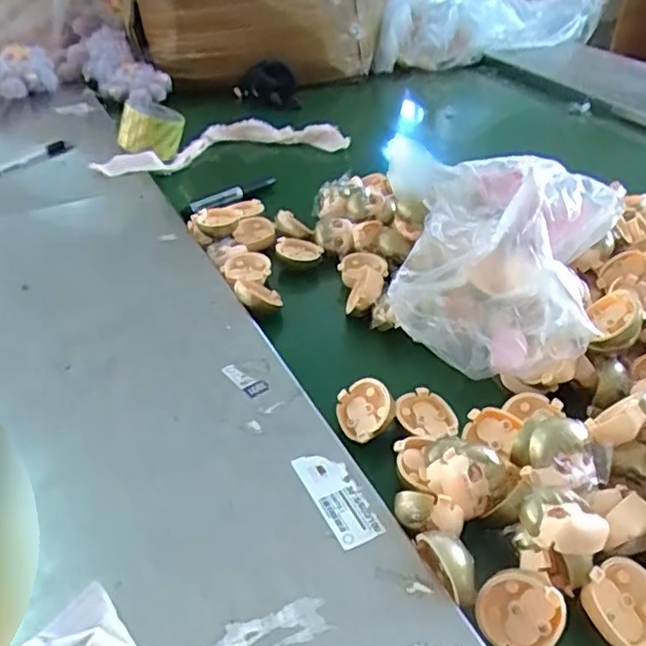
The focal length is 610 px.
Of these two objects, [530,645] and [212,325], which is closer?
[530,645]

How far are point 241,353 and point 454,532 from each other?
9.17 inches

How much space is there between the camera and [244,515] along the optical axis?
0.400 metres

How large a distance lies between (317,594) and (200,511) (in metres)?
0.095

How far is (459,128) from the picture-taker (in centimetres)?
132.8

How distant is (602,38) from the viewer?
241.1 centimetres

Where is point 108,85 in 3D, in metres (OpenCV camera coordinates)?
(-0.359, -0.396, 1.025)

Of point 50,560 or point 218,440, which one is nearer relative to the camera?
point 50,560

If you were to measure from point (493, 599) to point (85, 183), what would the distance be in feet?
2.391

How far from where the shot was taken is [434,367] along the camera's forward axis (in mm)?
579

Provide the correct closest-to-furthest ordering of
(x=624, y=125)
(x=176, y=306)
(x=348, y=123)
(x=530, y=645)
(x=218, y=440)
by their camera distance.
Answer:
1. (x=530, y=645)
2. (x=218, y=440)
3. (x=176, y=306)
4. (x=624, y=125)
5. (x=348, y=123)

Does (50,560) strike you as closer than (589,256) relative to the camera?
Yes

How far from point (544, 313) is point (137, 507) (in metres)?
0.330

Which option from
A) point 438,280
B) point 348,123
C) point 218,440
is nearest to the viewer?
point 218,440

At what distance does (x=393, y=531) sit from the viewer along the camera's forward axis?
1.294 ft

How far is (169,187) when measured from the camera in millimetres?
866

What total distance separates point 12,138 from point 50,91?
125 millimetres

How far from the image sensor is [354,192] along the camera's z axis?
0.723 m

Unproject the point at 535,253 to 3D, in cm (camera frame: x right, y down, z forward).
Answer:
(16.9, -5.5, 48.7)

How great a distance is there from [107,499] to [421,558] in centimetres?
21.3

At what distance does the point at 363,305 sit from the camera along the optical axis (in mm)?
583

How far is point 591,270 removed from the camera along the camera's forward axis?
0.567 metres

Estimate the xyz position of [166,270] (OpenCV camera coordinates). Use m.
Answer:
(-0.164, -0.055, 0.644)
